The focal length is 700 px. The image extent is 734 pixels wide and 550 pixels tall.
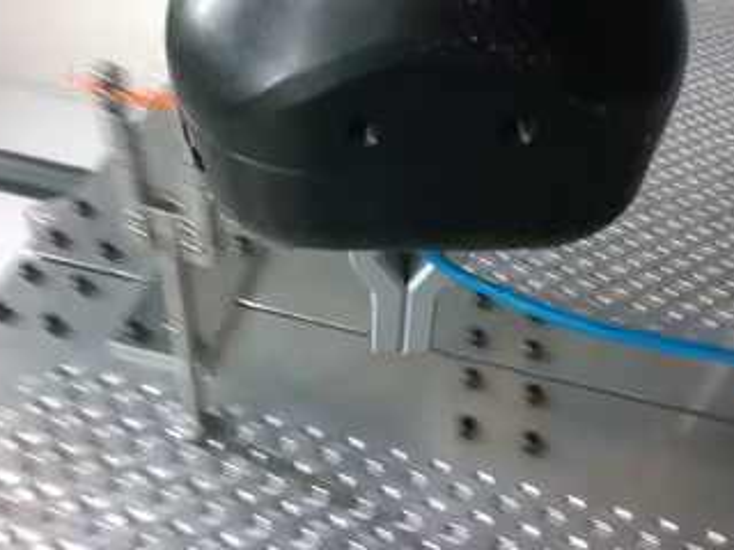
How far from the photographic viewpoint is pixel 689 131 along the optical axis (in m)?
0.574

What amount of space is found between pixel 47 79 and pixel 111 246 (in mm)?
1579

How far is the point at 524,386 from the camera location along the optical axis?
0.356 m

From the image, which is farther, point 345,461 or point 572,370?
point 572,370

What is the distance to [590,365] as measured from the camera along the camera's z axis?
0.374 m

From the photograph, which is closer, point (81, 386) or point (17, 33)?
point (81, 386)

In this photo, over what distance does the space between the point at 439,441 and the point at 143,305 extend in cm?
16.7

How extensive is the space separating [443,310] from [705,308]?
6.24 inches

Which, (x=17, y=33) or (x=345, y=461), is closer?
(x=345, y=461)

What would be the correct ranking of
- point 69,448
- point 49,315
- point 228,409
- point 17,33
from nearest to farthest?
point 69,448, point 228,409, point 49,315, point 17,33

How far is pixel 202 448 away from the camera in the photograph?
0.310m

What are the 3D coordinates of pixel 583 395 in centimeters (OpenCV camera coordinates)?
(11.0, 6.1, 35.7)

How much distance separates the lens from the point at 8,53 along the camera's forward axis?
1.729 metres

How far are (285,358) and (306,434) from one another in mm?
46

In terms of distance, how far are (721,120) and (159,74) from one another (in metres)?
1.378

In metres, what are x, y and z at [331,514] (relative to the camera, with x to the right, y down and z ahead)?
(-0.015, 0.102, 0.294)

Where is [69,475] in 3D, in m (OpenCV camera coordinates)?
(-0.127, 0.086, 0.294)

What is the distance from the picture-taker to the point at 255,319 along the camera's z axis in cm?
37.1

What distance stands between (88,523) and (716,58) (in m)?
0.678

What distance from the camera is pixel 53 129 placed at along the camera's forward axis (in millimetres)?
1672

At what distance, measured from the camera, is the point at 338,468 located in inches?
12.22

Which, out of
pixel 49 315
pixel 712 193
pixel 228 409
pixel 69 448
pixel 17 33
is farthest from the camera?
pixel 17 33

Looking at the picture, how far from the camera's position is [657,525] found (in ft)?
1.009
